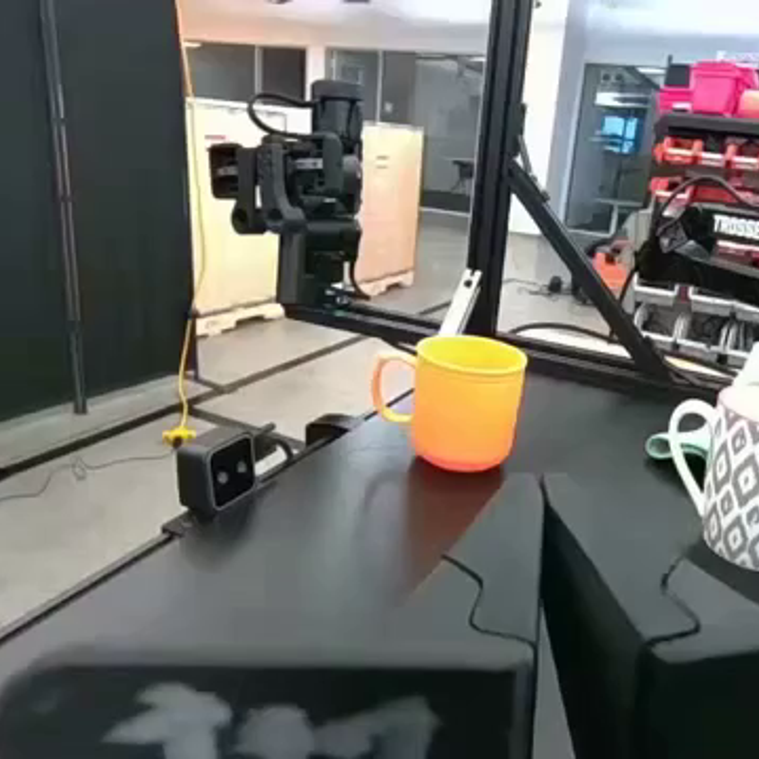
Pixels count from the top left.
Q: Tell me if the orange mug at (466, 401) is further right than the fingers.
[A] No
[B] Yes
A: A
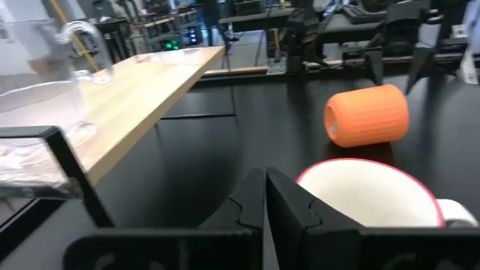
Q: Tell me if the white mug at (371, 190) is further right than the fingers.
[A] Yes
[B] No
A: A
